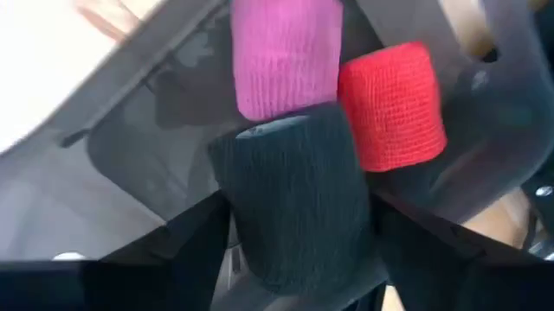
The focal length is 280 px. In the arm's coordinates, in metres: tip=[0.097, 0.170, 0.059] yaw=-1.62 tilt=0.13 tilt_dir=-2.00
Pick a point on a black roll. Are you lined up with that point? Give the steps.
Black roll: pixel (294, 199)
Spot straight below the gripper: (302, 203)
Error right in the image ≈ -0.007 m
Error up in the image ≈ 0.014 m
Image right, in the arm's axes = (cos(yaw), sin(yaw)) = (cos(-1.62), sin(-1.62)) = (-0.049, -0.999)
Image up, in the arm's axes = (-sin(yaw), cos(yaw)) = (0.999, -0.049)
Move = error right · image right + error up · image up = -0.007 · (-0.049, -0.999) + 0.014 · (0.999, -0.049) = (0.014, 0.006) m
New position = tip + move = (0.097, 0.170) + (0.014, 0.006) = (0.111, 0.176) m
Distance to move = √(0.014² + 0.006²) = 0.015 m
Lined up (within 0.02 m)? 0.015 < 0.02, so yes
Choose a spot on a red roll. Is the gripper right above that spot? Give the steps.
Red roll: pixel (394, 103)
Spot straight below the gripper: (302, 203)
Error right in the image ≈ 0.036 m
Error up in the image ≈ 0.037 m
Image right, in the arm's axes = (cos(yaw), sin(yaw)) = (cos(-1.62), sin(-1.62)) = (-0.049, -0.999)
Image up, in the arm's axes = (-sin(yaw), cos(yaw)) = (0.999, -0.049)
Move = error right · image right + error up · image up = 0.036 · (-0.049, -0.999) + 0.037 · (0.999, -0.049) = (0.035, -0.038) m
New position = tip + move = (0.097, 0.170) + (0.035, -0.038) = (0.132, 0.132) m
Distance to move = √(0.035² + (-0.038)²) = 0.052 m
Lined up (within 0.02 m)? 0.052 ≥ 0.02, so no
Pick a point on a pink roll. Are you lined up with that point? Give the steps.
Pink roll: pixel (286, 56)
Spot straight below the gripper: (302, 203)
Error right in the image ≈ -0.007 m
Error up in the image ≈ 0.054 m
Image right, in the arm's axes = (cos(yaw), sin(yaw)) = (cos(-1.62), sin(-1.62)) = (-0.049, -0.999)
Image up, in the arm's axes = (-sin(yaw), cos(yaw)) = (0.999, -0.049)
Move = error right · image right + error up · image up = -0.007 · (-0.049, -0.999) + 0.054 · (0.999, -0.049) = (0.054, 0.004) m
New position = tip + move = (0.097, 0.170) + (0.054, 0.004) = (0.151, 0.174) m
Distance to move = √(0.054² + 0.004²) = 0.054 m
Lined up (within 0.02 m)? 0.054 ≥ 0.02, so no
